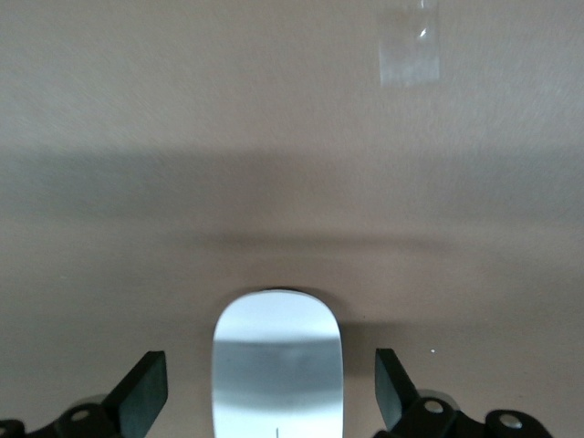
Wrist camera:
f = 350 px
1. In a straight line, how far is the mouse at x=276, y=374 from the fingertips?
0.009 metres
